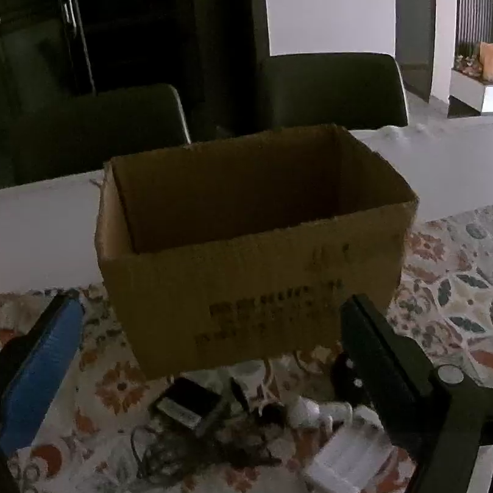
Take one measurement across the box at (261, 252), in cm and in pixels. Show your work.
Actual size ≈ 20.3 cm
Edges: (241, 137), (280, 353)
Size in the image = √((280 − 241)² + (353 − 137)²) = 219 px
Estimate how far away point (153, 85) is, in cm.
71.2
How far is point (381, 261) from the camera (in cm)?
26.6
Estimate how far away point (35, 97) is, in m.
1.470
